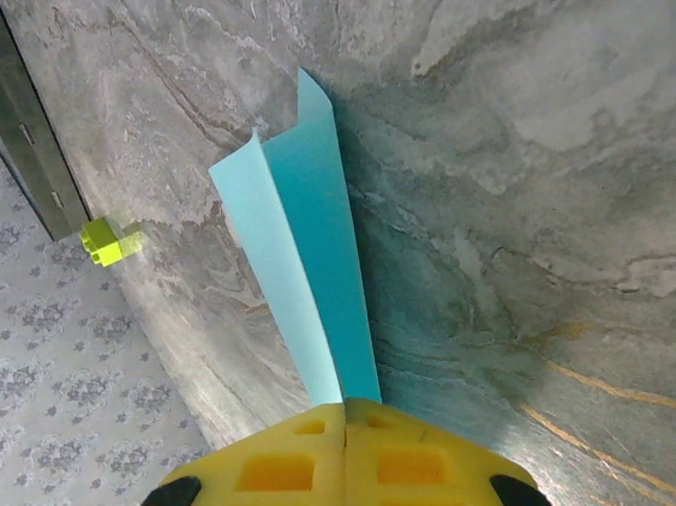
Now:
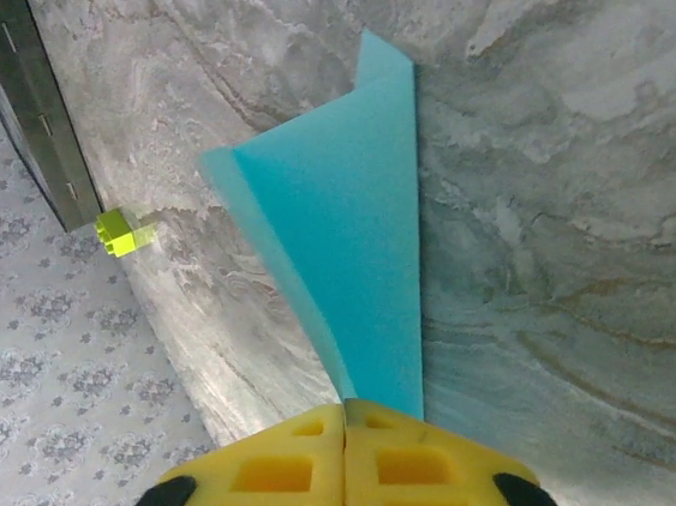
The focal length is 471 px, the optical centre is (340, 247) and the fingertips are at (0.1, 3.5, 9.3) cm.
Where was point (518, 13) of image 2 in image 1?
[462, 29]
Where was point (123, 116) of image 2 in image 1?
[97, 127]
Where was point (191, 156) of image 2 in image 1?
[161, 169]
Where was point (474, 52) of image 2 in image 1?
[420, 71]
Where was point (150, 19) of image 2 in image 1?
[110, 29]
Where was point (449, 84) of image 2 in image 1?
[397, 105]
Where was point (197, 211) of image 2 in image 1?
[172, 224]
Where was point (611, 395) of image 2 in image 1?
[584, 442]
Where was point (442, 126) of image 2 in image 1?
[394, 150]
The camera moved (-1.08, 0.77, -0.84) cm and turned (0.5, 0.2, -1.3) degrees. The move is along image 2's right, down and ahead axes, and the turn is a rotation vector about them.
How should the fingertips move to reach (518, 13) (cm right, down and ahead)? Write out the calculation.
In image 1: (462, 29)
Lens distortion: small
Without the rotation = (462, 29) rotated by (-0.5, -0.2, 1.3) degrees = (465, 37)
Disparity in x = 465 − 518 = -53 px
Pixels from centre = 465 − 340 = 125 px
Depth = (focal length × move right − pixels from centre × move ahead) ÷ disparity = (471 × (-1.08) − 125 × (-0.84)) ÷ (-53) = (-508.68 − (-105)) ÷ (-53) = -403.68 ÷ (-53) = 7.6 cm
Right of the camera = (x − centre x) × depth ÷ focal length = (518 − 340) × 7.6 ÷ 471 = 2.9 cm
Down from the camera = (y − centre y) × depth ÷ focal length = (13 − 247) × 7.6 ÷ 471 = -3.8 cm
Offset = (right, down, depth) − fingertips = (2.9, -3.8, 7.6) − (0.1, 3.5, 9.3) = (2.8, -7.3, -1.7) cm
Between the fingers? no
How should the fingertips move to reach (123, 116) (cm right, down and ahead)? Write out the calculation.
In image 1: (97, 127)
Lens distortion: small
Without the rotation = (97, 127) rotated by (-0.5, -0.2, 1.3) degrees = (98, 126)
Disparity in x = 98 − 123 = -25 px
Pixels from centre = 98 − 340 = -242 px
Depth = (focal length × move right − pixels from centre × move ahead) ÷ disparity = (471 × (-1.08) − (-242) × (-0.84)) ÷ (-25) = (-508.68 − 203.28) ÷ (-25) = -711.96 ÷ (-25) = 28.5 cm
Right of the camera ≈ -13.3 cm
Down from the camera ≈ -8.0 cm
Offset = (right, down, depth) − fingertips = (-13.3, -8.0, 28.5) − (0.1, 3.5, 9.3) = (-13.4, -11.5, 19.2) cm
Between the fingers? no
